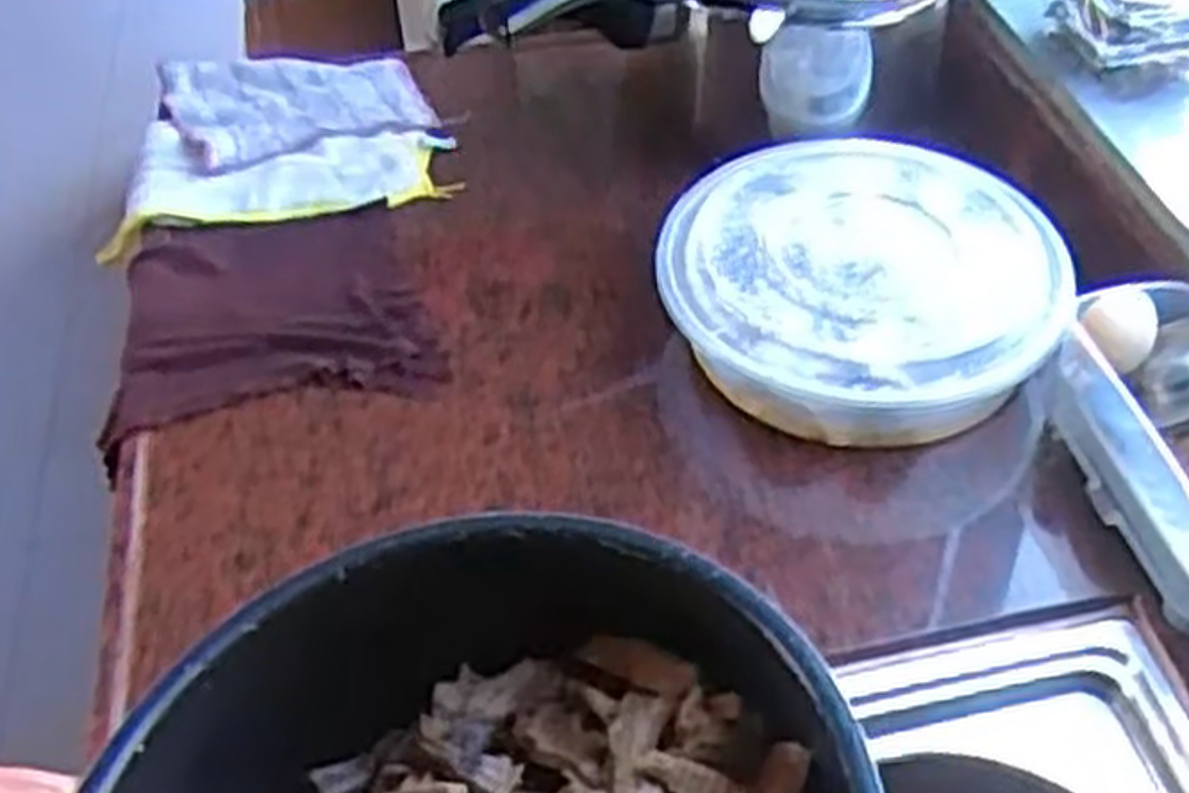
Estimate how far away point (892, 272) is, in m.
0.752
